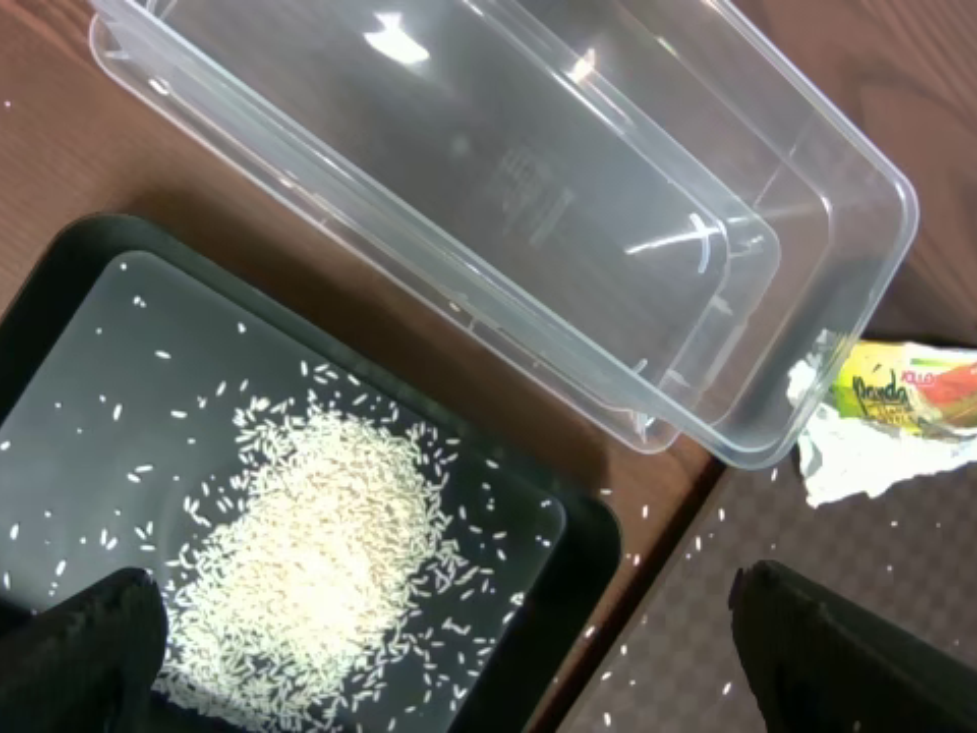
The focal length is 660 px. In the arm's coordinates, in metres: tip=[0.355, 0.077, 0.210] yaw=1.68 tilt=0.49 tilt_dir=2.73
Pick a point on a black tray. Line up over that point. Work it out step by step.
Black tray: pixel (23, 459)
Where the gripper would land: (318, 425)
Gap right in the picture ≈ -0.121 m
Gap up in the picture ≈ -0.011 m
Picture right, in the arm's axes = (cos(yaw), sin(yaw)) = (cos(1.68), sin(1.68)) = (-0.109, 0.994)
Picture up, in the arm's axes = (-sin(yaw), cos(yaw)) = (-0.994, -0.109)
Move = gap right * picture right + gap up * picture up = -0.121 * (-0.109, 0.994) + (-0.011) * (-0.994, -0.109) = (0.024, -0.119) m
Target = tip + move = (0.355, 0.077) + (0.024, -0.119) = (0.379, -0.042) m
Distance to move = sqrt(0.024^2 + (-0.119)^2) = 0.121 m
Already lined up (within 0.02 m)? 0.121 >= 0.02, so no
